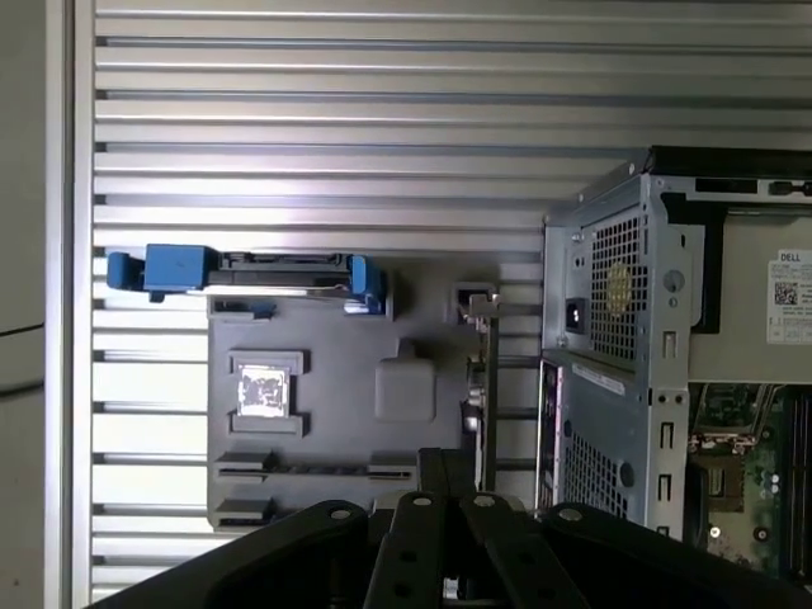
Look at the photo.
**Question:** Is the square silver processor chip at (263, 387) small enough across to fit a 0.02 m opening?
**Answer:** nope

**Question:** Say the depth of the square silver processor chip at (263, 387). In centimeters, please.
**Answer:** 36.2

